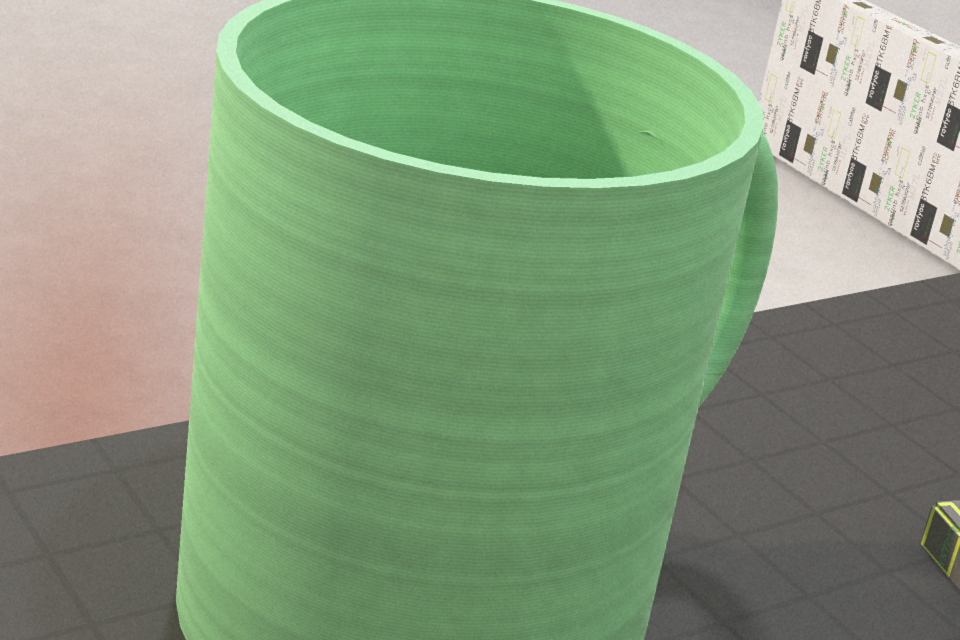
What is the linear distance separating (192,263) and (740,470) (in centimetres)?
191.0

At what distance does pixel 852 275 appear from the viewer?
250.6cm

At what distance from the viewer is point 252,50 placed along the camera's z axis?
293mm

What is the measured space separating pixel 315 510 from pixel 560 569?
4.1 centimetres

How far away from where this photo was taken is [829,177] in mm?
2768

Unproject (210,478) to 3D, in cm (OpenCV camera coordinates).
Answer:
(-4.5, 2.7, 29.3)

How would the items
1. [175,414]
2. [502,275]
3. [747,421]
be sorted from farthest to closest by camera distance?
1. [175,414]
2. [747,421]
3. [502,275]

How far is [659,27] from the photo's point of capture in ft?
11.14

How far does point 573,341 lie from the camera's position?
260mm

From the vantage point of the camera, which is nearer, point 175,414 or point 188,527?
point 188,527

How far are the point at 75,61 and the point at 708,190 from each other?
8.753ft

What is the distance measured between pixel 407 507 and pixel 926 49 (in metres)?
2.42

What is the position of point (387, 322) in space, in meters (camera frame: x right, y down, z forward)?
(-0.014, 0.000, 0.257)

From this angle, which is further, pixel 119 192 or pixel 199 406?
pixel 119 192

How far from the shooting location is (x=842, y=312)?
472 mm

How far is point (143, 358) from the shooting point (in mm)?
2026

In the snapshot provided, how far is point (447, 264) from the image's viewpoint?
0.824 feet

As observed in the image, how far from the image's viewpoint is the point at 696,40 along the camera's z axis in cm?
335.6

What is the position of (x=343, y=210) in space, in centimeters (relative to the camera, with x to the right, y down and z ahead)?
(-2.0, -1.6, 25.2)

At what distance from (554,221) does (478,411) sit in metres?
0.03

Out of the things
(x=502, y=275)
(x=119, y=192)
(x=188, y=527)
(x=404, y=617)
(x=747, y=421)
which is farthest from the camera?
(x=119, y=192)

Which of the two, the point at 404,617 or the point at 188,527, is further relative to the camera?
the point at 188,527

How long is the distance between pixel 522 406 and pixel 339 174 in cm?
4.5
